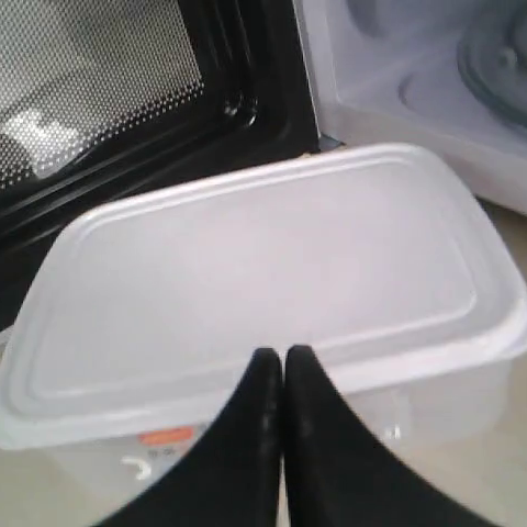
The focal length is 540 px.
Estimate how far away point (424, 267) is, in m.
0.187
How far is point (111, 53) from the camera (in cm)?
28.2
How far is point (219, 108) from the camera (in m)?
0.324
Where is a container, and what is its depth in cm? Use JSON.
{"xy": [362, 255], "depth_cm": 19.9}
